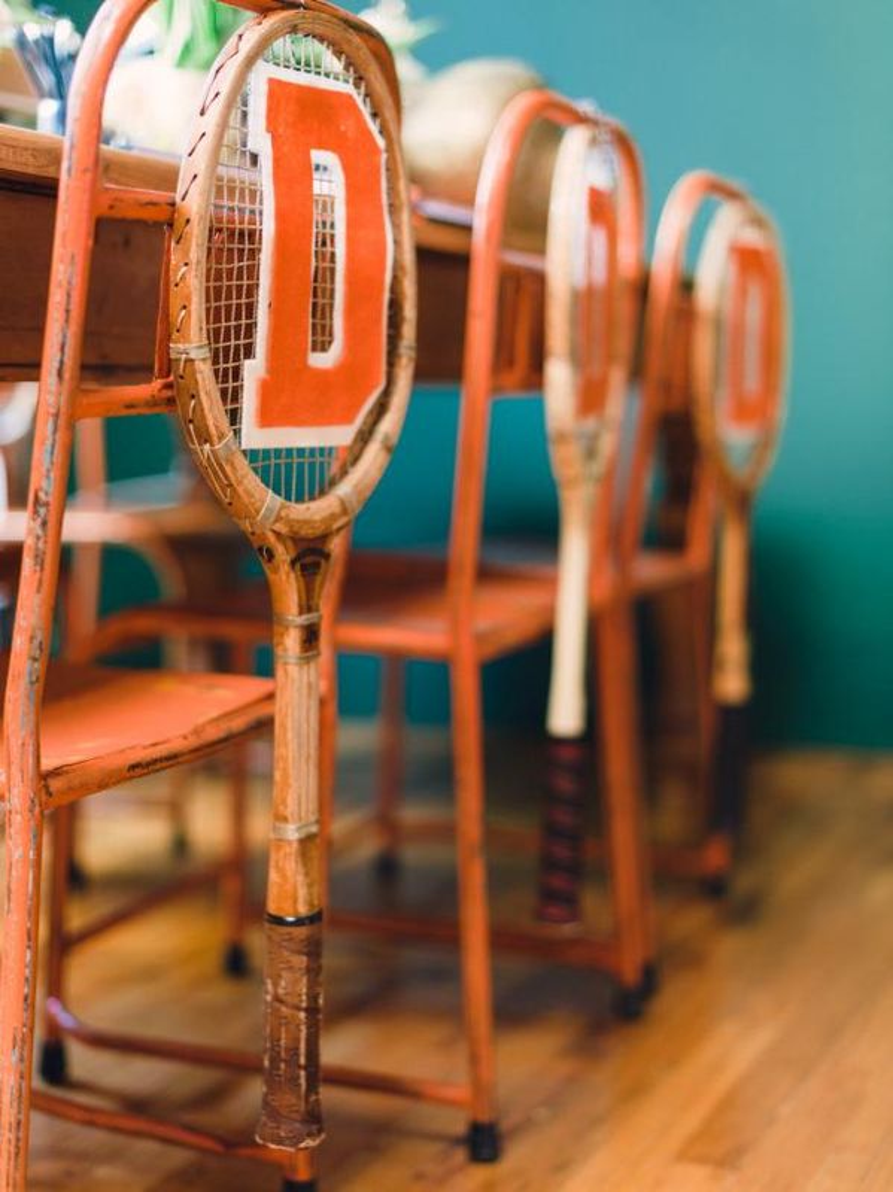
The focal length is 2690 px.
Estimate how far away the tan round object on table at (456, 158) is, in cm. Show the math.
Endpoints: (511, 59), (511, 244)
Actual span ≈ 16.4 cm
Span in the image = 244 - 59 = 185 px
Depth = focal length * actual span / span in the image = 2690 * 16.4 / 185 = 238.5 cm
